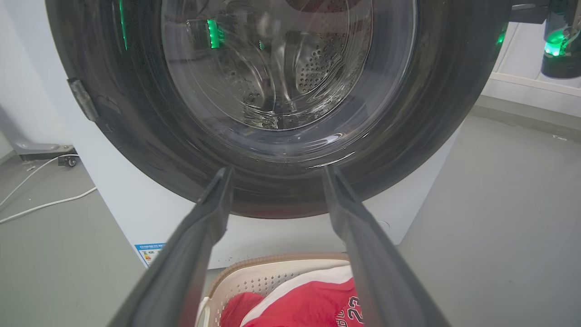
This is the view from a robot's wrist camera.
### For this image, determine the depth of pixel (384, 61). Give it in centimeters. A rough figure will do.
31 cm

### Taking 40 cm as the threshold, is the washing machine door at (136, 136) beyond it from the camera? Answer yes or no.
No

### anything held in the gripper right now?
No, the fingers are open with nothing visible between them that they're gripping.

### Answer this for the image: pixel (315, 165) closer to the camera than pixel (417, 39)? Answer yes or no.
No

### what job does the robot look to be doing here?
It looks like a laundry task, probably loading or unloading the front-loading washer.

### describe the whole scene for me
A white front-loading machine with a dark round door ring and a metal drum stands on a grey floor. Two dark gripper fingers reach in from the bottom of the view, above a light-coloured basket holding red and white fabric. A white cable lies on the floor at the left, and green lights glow near the upper right and reflect in the drum area.

